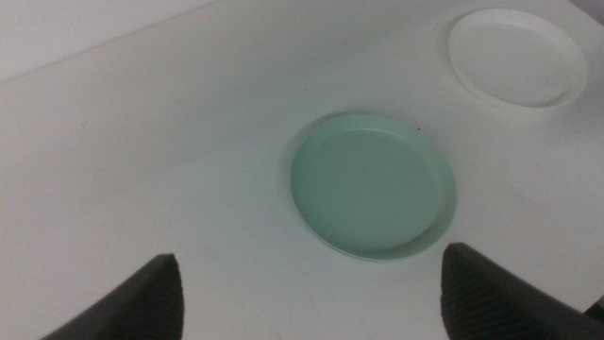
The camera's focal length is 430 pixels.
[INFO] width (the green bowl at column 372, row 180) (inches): 7.3
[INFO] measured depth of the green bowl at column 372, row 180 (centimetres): 49.6
